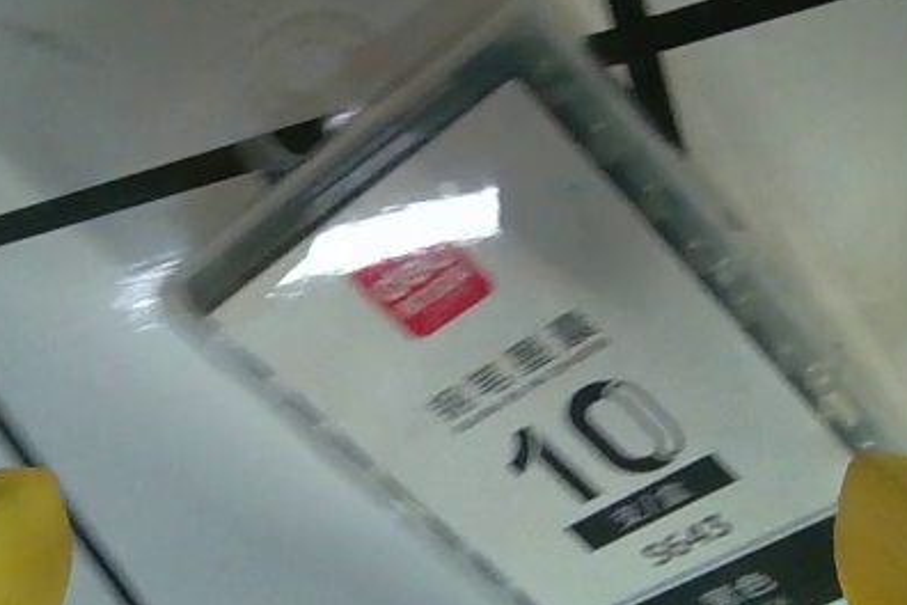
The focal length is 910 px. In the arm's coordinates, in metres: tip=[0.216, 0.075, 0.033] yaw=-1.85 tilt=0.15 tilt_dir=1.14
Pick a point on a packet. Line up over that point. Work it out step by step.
Packet: at (541, 399)
Where the gripper would land: (458, 434)
Offset right in the image ≈ 0.009 m
Offset up in the image ≈ 0.007 m
Image right, in the arm's axes = (cos(yaw), sin(yaw)) = (cos(-1.85), sin(-1.85)) = (-0.276, -0.961)
Image up, in the arm's axes = (-sin(yaw), cos(yaw)) = (0.961, -0.276)
Move = offset right × image right + offset up × image up = 0.009 × (-0.276, -0.961) + 0.007 × (0.961, -0.276) = (0.004, -0.011) m
New position = tip + move = (0.216, 0.075) + (0.004, -0.011) = (0.220, 0.064) m
Distance to move = √(0.004² + (-0.011)²) = 0.012 m
Already lined up (within 0.02 m)? 0.012 < 0.02, so yes
